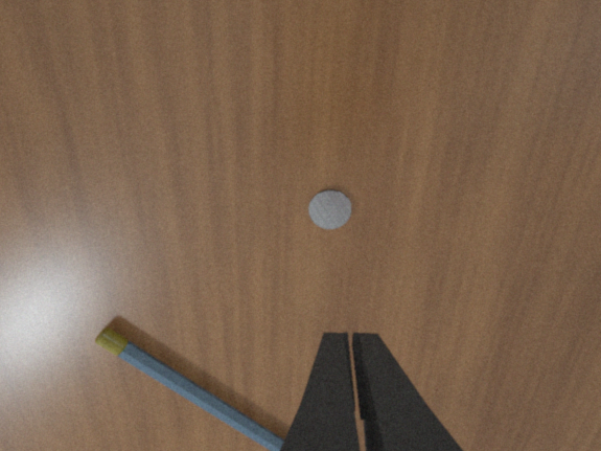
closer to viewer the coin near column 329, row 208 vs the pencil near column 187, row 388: coin
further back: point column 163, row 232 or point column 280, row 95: point column 163, row 232
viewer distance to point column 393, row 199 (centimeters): 18.7
